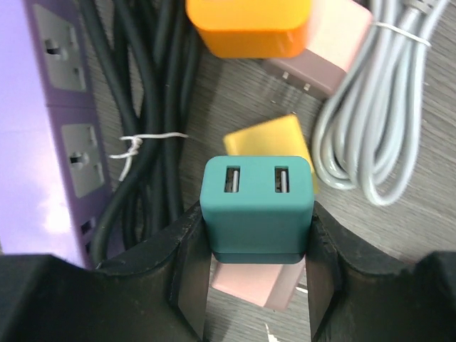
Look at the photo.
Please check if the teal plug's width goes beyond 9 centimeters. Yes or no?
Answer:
no
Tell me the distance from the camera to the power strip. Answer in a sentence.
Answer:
Relative to the camera, the power strip sits at a depth of 11.8 centimeters.
